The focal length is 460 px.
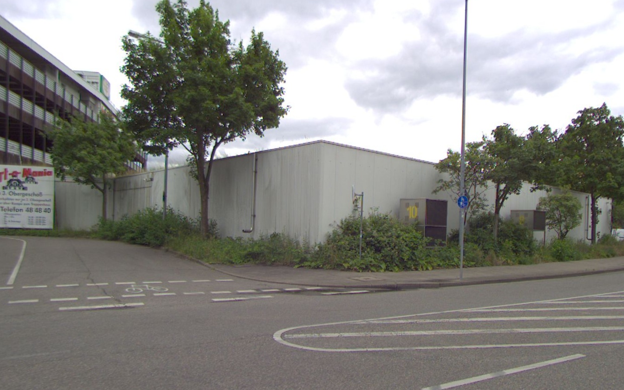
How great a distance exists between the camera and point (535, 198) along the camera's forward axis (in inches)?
1218

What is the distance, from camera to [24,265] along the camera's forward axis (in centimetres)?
1408

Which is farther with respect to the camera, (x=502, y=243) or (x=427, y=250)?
(x=502, y=243)

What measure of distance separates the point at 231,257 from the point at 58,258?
6085mm

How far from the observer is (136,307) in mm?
8576

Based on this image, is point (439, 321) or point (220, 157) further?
point (220, 157)

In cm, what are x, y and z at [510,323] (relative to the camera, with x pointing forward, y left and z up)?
(741, -328, -204)

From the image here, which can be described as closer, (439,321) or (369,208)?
(439,321)

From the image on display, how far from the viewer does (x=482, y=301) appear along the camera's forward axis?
33.1ft

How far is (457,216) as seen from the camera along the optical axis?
1971 centimetres

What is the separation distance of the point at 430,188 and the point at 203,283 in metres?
13.0

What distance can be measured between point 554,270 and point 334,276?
995 cm

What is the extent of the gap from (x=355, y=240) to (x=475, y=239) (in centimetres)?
761

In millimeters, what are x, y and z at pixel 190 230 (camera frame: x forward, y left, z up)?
(22861, 6082, -1695)

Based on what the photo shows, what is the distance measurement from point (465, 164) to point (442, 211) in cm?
271

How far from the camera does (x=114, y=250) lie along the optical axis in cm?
2003

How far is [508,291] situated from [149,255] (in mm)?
13607

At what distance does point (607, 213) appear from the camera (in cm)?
4079

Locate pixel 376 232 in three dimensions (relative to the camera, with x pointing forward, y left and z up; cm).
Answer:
(1760, -248, -140)

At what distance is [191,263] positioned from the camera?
16.7 meters

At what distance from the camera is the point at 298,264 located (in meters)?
16.6

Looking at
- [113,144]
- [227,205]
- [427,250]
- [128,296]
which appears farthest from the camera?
[113,144]

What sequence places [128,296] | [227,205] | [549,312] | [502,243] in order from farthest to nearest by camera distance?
[227,205]
[502,243]
[128,296]
[549,312]
